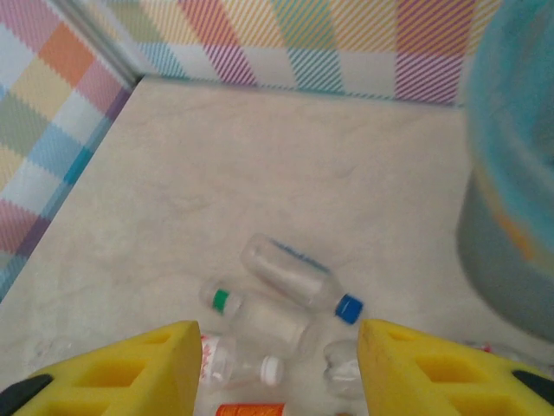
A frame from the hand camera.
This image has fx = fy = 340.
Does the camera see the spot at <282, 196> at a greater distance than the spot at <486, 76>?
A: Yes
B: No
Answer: A
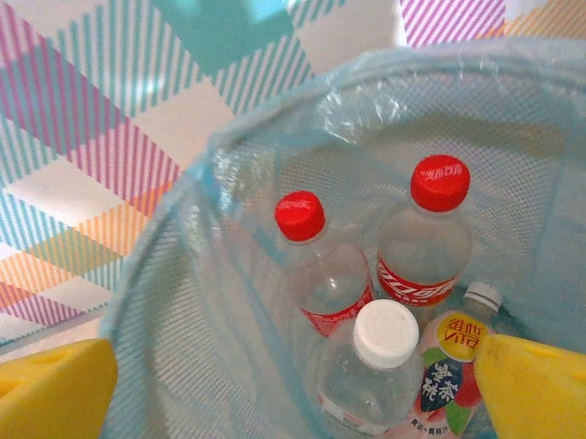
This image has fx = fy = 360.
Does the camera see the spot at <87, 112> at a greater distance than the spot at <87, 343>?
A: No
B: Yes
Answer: B
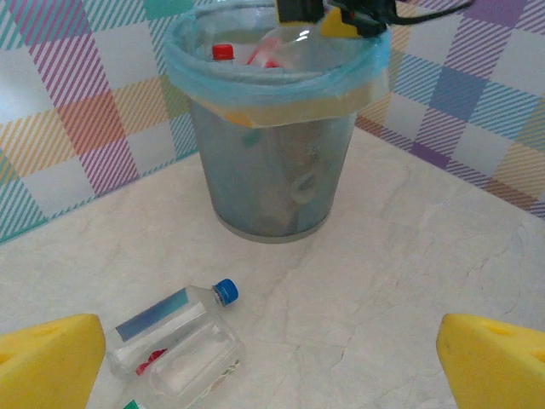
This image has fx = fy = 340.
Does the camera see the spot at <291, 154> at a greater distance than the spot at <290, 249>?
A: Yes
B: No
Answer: B
